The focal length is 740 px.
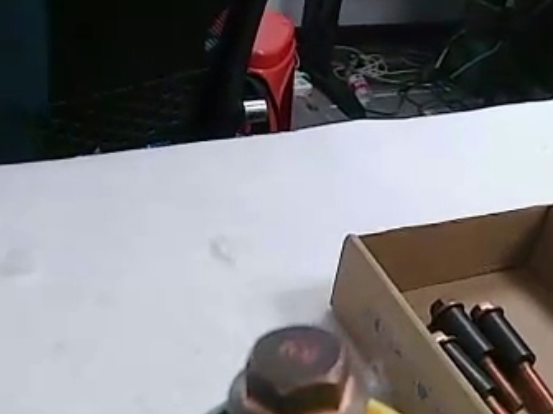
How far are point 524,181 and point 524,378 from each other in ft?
0.93

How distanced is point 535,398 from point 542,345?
2.86 inches

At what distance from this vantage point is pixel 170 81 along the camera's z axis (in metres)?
0.92

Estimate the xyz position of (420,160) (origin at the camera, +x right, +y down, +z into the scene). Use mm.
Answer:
(134, -44, 686)

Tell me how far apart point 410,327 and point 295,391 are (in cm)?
32.4

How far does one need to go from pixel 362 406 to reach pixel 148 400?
0.32m

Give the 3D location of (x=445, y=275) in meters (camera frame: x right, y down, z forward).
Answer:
(0.125, 0.050, 0.539)

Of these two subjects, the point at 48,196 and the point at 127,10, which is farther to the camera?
the point at 127,10

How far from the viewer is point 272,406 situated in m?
0.11

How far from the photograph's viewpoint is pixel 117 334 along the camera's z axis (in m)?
0.46

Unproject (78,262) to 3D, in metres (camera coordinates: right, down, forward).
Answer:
(-0.133, 0.038, 0.514)

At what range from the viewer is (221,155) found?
0.65 meters

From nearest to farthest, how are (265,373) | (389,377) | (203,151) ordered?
1. (265,373)
2. (389,377)
3. (203,151)

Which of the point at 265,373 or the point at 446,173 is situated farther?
the point at 446,173

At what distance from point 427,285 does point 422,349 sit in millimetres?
130

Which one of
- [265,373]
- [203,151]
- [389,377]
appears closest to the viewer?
[265,373]

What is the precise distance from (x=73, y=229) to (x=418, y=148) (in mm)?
330

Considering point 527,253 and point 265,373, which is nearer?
point 265,373

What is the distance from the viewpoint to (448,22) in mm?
2900

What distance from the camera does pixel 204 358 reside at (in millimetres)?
447

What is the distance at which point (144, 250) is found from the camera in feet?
1.74

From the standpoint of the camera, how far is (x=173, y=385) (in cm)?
42.7

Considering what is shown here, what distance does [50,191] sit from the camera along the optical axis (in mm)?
581
